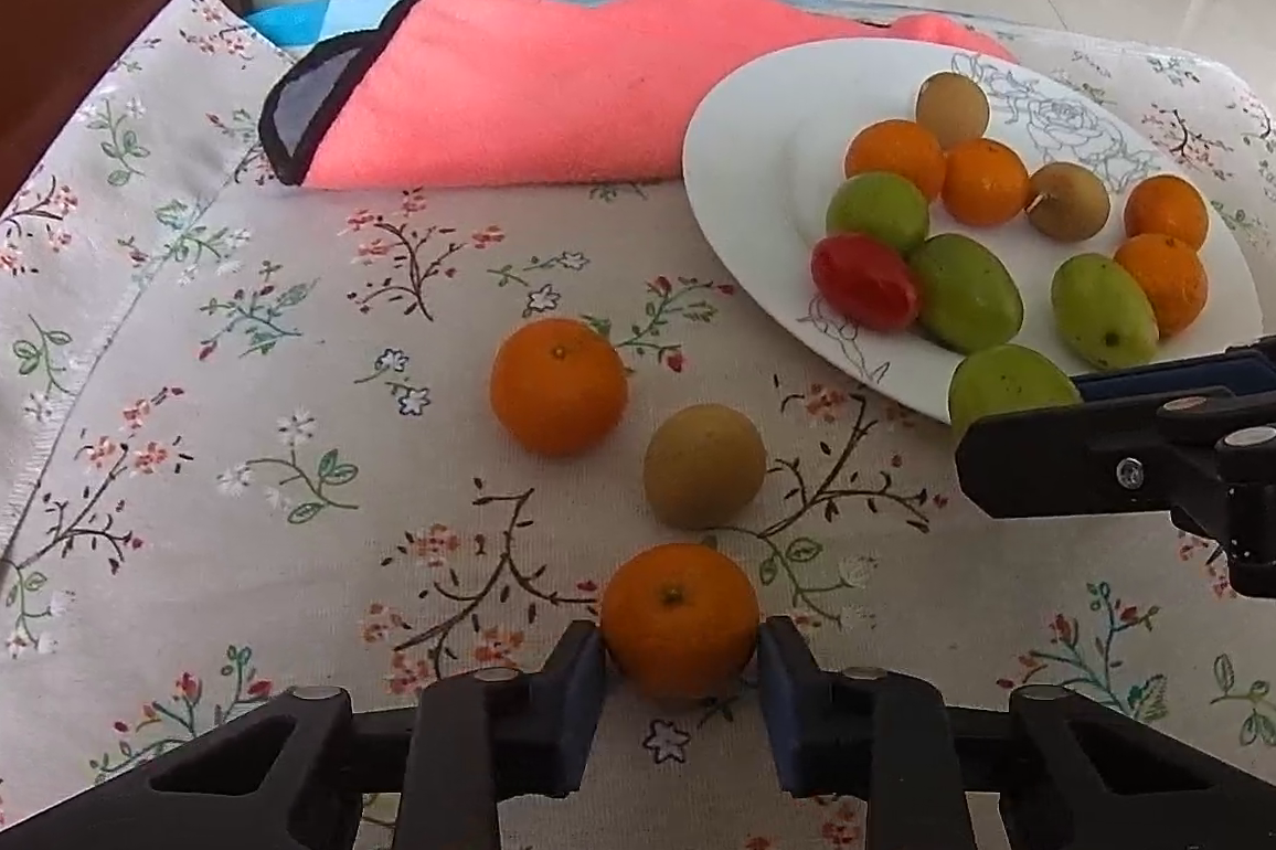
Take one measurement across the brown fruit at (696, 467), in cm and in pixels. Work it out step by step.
Real size ≈ 2.7 cm
Endpoints: (642, 467), (766, 467)
Size in the image = 766 − 642 = 124 px
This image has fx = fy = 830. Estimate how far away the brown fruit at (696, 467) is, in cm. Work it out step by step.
Depth = focal length × real size / size in the image = 830 × 2.7 / 124 = 18.1 cm
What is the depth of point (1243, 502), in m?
0.082
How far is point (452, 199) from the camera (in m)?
0.258
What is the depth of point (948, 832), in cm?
6.7
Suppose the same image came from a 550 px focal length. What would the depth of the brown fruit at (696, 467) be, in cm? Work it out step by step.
Depth = focal length × real size / size in the image = 550 × 2.7 / 124 = 12.0 cm
